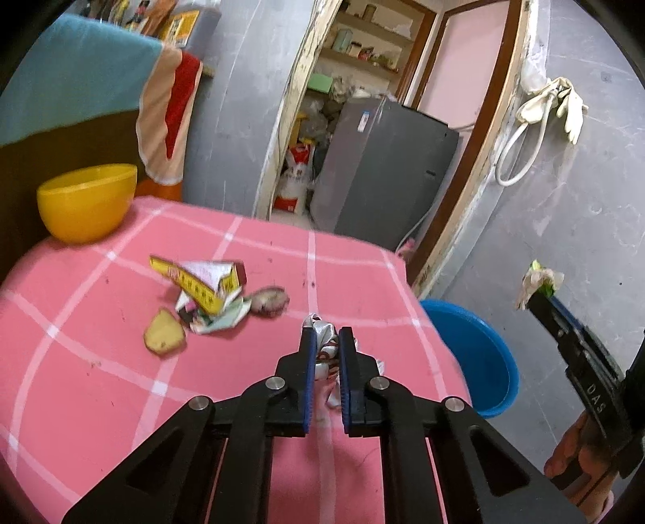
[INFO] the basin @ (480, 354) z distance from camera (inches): 17
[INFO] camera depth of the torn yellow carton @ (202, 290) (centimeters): 16
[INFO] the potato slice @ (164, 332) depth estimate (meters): 0.14
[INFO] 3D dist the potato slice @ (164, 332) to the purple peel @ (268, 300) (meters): 0.09
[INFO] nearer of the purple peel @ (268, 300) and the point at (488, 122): purple peel @ (268, 300)
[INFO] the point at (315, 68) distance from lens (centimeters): 138
